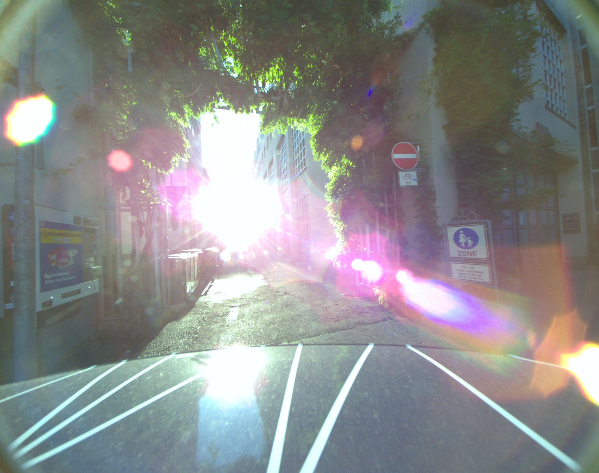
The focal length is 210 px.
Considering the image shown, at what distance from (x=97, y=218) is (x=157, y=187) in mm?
1112

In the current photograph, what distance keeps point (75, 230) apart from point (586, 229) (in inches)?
661

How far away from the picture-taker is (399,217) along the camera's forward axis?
5183mm

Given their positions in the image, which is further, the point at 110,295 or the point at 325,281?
the point at 325,281

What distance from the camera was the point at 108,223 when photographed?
3.53 meters

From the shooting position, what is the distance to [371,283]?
4.92 m

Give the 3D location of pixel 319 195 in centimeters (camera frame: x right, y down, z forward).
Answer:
(92, -208, 1002)

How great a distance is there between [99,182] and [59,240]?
194cm

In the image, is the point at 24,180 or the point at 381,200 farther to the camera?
the point at 381,200

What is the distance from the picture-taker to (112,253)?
159 inches

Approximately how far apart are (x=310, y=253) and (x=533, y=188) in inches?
388

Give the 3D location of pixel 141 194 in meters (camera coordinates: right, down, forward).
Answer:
(-2.86, -0.80, 3.78)

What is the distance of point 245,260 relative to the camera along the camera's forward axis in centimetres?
2198

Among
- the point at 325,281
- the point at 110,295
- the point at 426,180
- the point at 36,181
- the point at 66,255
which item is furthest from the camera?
the point at 325,281

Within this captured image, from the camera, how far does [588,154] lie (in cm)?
986

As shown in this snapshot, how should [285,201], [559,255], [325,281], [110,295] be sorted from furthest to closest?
[285,201] > [559,255] > [325,281] > [110,295]

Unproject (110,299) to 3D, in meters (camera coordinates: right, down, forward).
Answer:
(-3.17, 1.01, 3.51)

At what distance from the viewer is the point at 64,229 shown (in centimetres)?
243

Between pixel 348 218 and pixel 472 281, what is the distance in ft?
8.50

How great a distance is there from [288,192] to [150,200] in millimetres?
12457

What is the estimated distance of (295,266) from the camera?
45.0ft

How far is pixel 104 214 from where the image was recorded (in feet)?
11.5

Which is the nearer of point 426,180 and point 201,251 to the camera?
point 426,180
